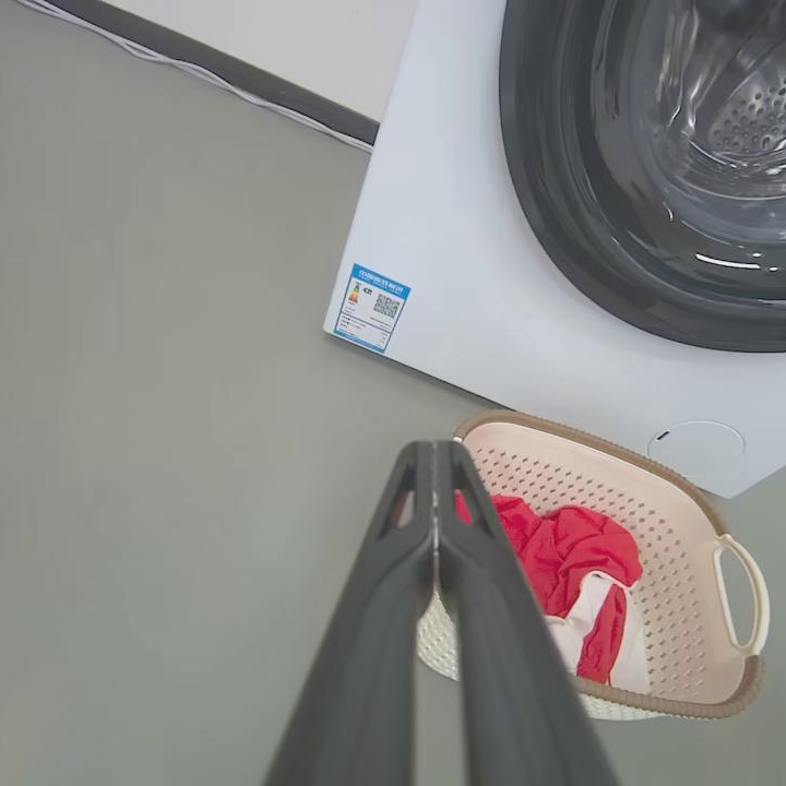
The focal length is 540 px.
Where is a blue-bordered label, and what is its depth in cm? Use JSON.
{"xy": [372, 301], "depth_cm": 70.6}
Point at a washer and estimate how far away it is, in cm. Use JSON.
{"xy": [722, 200], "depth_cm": 53.1}
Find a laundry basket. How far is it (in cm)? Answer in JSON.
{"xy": [547, 465], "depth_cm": 60.6}
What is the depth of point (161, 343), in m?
0.628
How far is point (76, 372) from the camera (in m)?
0.566
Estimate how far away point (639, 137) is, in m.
0.501
